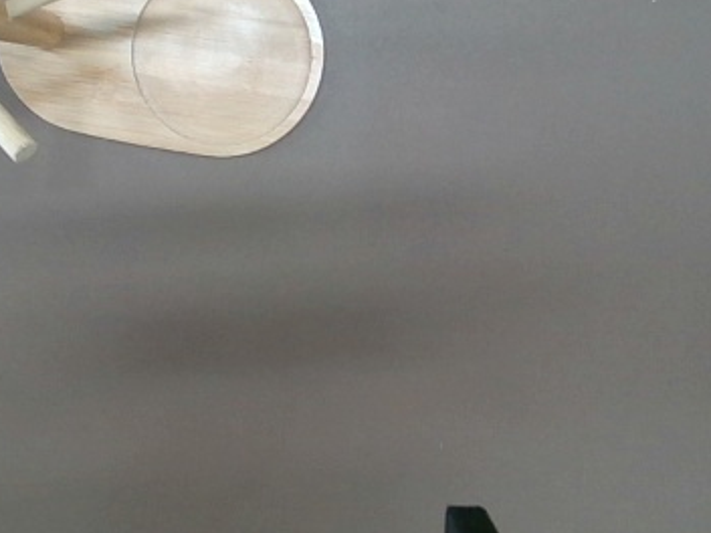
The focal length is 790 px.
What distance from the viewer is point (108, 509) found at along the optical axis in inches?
23.04

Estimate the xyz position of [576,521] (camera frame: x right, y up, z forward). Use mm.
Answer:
(167, -195, 634)

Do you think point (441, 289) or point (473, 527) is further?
point (441, 289)

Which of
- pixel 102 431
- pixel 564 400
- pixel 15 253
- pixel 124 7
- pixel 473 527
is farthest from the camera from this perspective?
pixel 564 400

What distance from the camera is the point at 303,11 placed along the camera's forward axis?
50.9cm

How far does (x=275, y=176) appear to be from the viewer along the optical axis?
0.541 meters

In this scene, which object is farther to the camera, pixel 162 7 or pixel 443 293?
pixel 443 293

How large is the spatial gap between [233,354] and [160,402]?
0.215 ft

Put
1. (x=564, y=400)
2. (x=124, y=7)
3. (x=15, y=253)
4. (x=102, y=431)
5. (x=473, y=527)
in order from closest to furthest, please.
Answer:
1. (x=473, y=527)
2. (x=124, y=7)
3. (x=15, y=253)
4. (x=102, y=431)
5. (x=564, y=400)

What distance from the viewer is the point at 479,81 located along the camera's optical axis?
0.544 m

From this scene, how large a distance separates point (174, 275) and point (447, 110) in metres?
0.223

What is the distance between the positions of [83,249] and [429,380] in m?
0.268

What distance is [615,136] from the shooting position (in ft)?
1.854

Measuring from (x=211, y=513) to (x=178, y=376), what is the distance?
11.3 cm

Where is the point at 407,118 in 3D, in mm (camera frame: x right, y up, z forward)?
(34, 103, 543)

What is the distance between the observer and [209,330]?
0.562m

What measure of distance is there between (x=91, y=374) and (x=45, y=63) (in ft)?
0.734

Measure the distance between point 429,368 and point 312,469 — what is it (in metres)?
0.117

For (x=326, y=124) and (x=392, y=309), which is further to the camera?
(x=392, y=309)

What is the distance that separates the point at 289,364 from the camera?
0.575 m

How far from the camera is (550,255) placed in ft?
1.902

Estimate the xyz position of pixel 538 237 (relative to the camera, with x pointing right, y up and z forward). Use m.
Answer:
(0.128, 0.022, 0.576)

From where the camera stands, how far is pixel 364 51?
52.9cm
